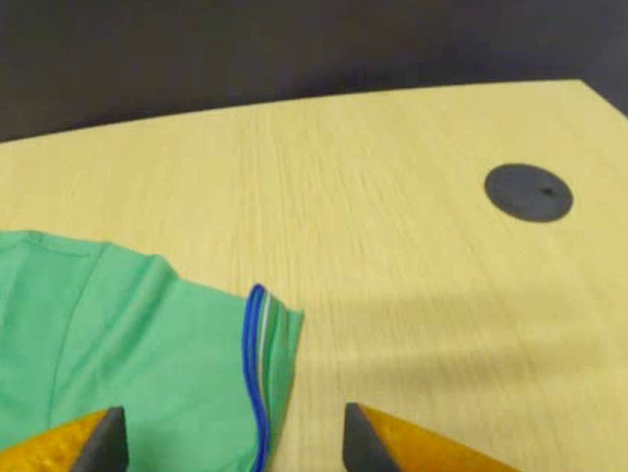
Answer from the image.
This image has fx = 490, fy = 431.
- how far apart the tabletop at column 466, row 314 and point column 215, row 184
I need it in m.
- 0.165 m
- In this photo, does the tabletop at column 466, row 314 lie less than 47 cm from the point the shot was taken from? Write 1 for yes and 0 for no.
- 1
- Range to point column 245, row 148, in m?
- 0.303 m
